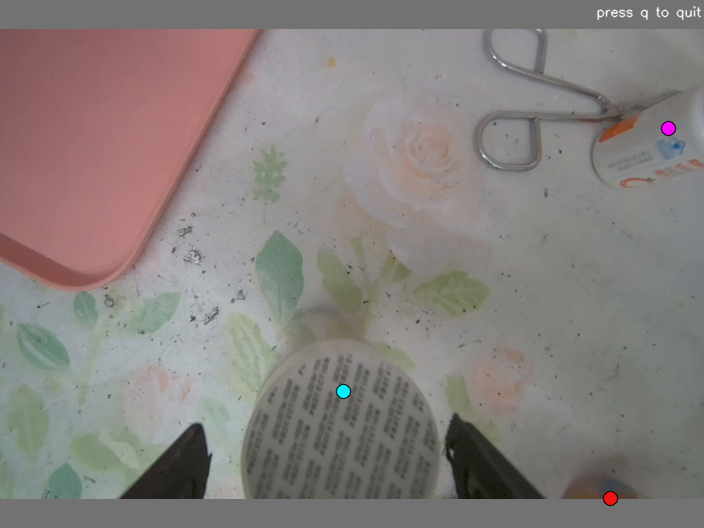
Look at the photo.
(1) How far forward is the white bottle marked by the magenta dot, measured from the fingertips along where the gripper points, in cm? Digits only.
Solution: 12.7
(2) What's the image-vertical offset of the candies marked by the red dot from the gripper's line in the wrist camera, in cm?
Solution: 12.6 down
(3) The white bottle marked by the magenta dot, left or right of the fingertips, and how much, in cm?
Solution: 18.7 right
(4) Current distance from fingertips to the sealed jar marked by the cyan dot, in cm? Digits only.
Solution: 1.4
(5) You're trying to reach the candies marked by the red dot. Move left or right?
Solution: right
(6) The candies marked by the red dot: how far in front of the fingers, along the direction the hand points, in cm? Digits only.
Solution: 5.2
